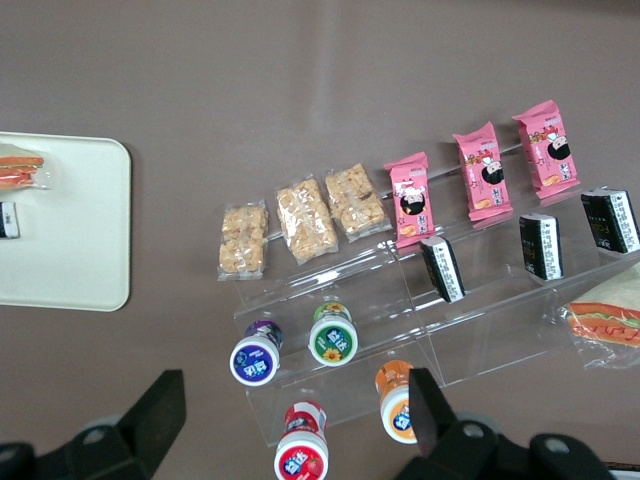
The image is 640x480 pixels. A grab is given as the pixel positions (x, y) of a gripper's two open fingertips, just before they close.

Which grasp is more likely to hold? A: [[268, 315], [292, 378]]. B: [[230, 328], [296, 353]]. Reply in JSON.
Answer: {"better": "B", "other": "slips"}

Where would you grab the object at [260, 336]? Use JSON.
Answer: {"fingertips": [[229, 340], [286, 365]]}

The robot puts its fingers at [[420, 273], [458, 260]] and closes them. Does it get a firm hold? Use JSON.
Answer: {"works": true}

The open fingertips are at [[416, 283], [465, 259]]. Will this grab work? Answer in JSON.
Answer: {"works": true}

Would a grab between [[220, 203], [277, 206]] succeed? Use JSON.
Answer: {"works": false, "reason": "slips"}

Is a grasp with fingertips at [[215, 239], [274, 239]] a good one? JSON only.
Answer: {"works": true}

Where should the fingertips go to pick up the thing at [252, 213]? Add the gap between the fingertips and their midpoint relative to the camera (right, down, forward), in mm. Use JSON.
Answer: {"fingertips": [[216, 239], [273, 243]], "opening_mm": 84, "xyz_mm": [-117, 1, 571]}

